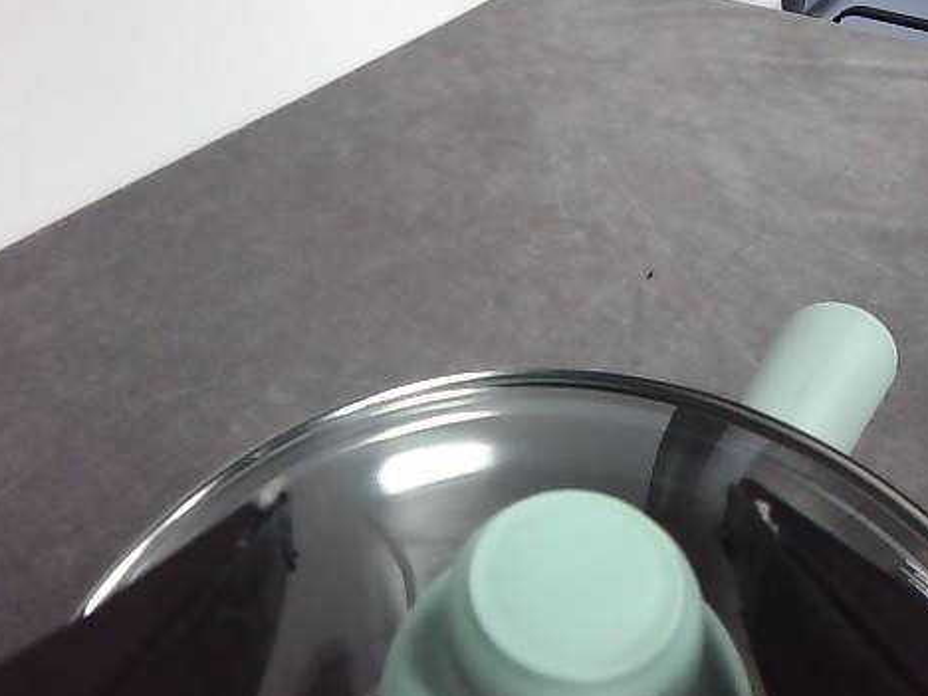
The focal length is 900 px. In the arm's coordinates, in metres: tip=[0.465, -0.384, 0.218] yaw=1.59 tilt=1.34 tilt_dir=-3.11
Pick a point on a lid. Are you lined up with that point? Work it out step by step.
Lid: pixel (457, 476)
Spot straight below the gripper: (518, 513)
Offset right in the picture ≈ -0.015 m
Offset up in the picture ≈ 0.051 m
Picture right, in the arm's axes = (cos(yaw), sin(yaw)) = (cos(1.59), sin(1.59)) = (-0.019, 1.000)
Picture up, in the arm's axes = (-sin(yaw), cos(yaw)) = (-1.000, -0.019)
Move = offset right × picture right + offset up × picture up = -0.015 × (-0.019, 1.000) + 0.051 × (-1.000, -0.019) = (-0.051, -0.016) m
New position = tip + move = (0.465, -0.384) + (-0.051, -0.016) = (0.414, -0.400) m
Distance to move = √((-0.051)² + (-0.016)²) = 0.053 m
Lined up (within 0.02 m)? 0.053 ≥ 0.02, so no
